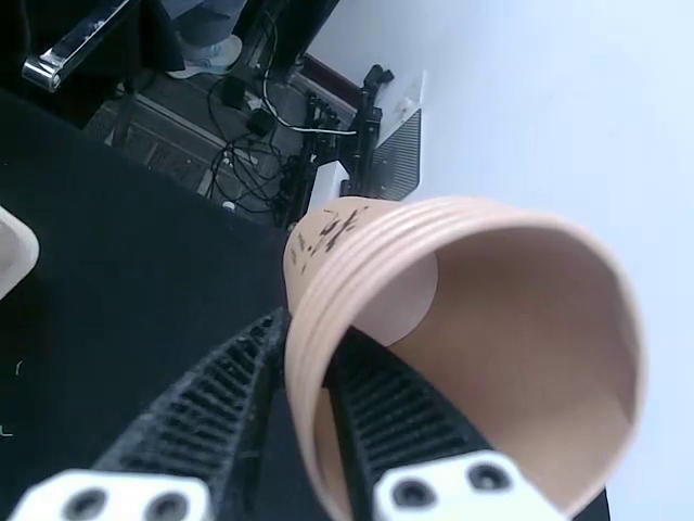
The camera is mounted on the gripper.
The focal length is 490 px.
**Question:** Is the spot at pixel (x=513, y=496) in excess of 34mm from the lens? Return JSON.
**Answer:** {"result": true}

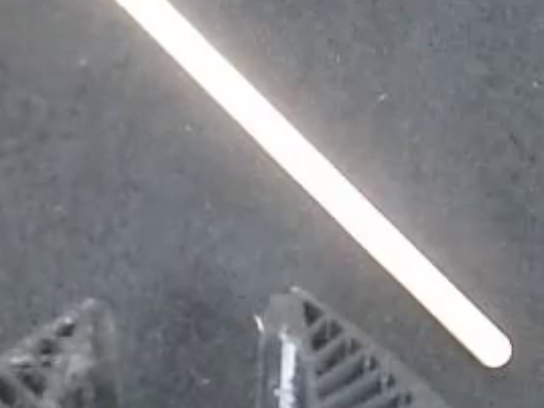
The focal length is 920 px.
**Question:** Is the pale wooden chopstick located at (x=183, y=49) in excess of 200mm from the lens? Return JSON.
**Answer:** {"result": false}

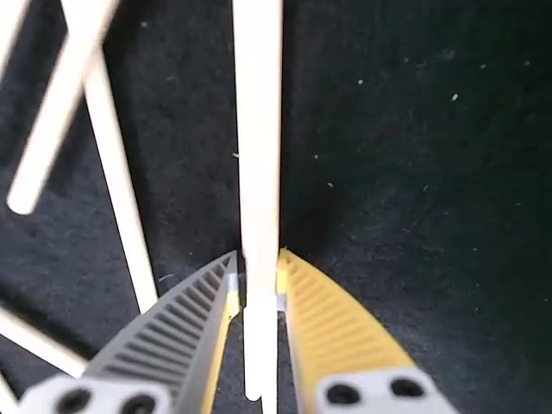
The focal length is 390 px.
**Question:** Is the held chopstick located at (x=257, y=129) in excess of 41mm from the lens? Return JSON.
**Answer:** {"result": true}

